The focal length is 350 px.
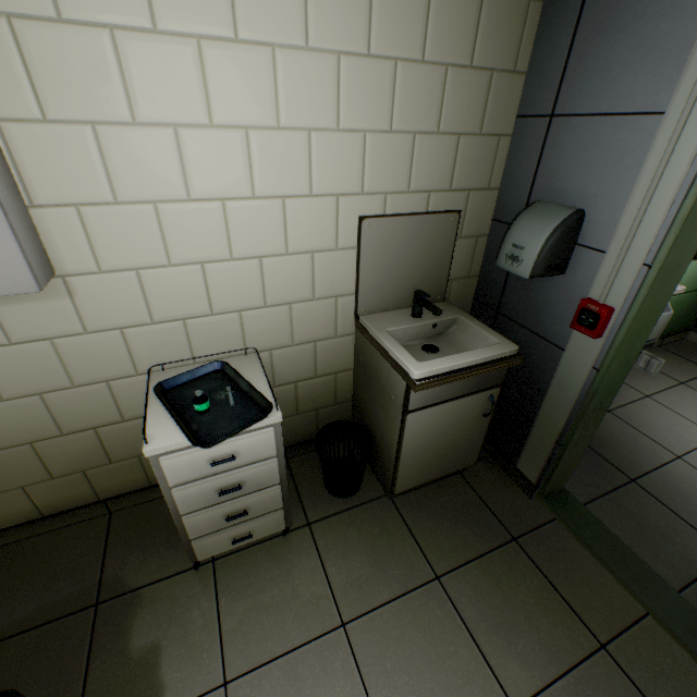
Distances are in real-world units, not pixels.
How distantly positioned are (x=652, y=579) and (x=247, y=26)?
293cm

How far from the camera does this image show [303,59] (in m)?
1.29

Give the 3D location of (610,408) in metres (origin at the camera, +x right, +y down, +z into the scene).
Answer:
(2.11, 0.49, 2.81)

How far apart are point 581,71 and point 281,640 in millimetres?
2685

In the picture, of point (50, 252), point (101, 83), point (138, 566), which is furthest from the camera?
point (138, 566)

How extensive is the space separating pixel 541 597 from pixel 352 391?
4.60 ft

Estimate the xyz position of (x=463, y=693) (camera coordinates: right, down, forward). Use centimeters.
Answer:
(45, 135, 136)

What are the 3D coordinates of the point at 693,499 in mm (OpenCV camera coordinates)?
(2104, 921, 2127)

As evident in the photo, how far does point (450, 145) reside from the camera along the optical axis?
1.68 meters

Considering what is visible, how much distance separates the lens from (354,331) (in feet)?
6.61

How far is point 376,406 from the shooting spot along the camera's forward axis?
1932 mm

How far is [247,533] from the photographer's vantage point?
1.70m

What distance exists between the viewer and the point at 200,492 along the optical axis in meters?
1.44

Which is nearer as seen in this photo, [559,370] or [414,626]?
[414,626]

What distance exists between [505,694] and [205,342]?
193 centimetres

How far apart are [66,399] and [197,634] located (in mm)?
1177

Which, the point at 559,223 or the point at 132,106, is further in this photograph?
the point at 559,223

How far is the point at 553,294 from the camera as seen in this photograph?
5.66 feet

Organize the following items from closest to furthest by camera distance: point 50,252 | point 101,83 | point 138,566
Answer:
point 101,83, point 50,252, point 138,566

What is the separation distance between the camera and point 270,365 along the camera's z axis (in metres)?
1.90

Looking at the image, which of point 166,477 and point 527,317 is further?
point 527,317

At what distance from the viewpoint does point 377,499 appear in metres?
2.07

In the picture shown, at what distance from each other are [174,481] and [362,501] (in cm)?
110
